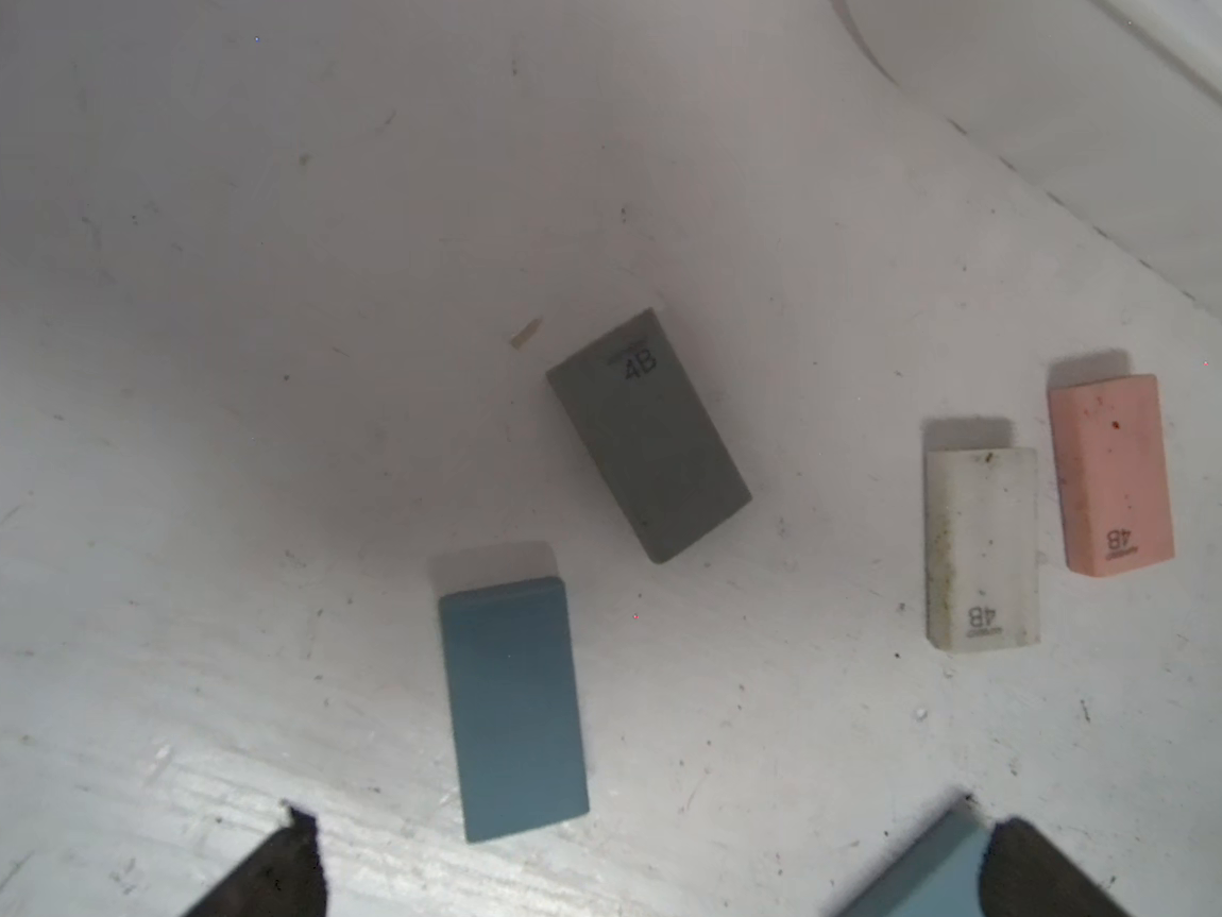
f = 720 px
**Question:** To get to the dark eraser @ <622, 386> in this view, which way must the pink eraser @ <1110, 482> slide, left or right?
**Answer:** left

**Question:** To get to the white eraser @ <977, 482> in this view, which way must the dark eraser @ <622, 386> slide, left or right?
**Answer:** right

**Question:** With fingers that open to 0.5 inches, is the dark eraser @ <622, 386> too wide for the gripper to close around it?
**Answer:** yes

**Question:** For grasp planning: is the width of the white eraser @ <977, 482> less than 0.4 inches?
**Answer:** no

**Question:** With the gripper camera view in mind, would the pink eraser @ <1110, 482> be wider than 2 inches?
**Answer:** no

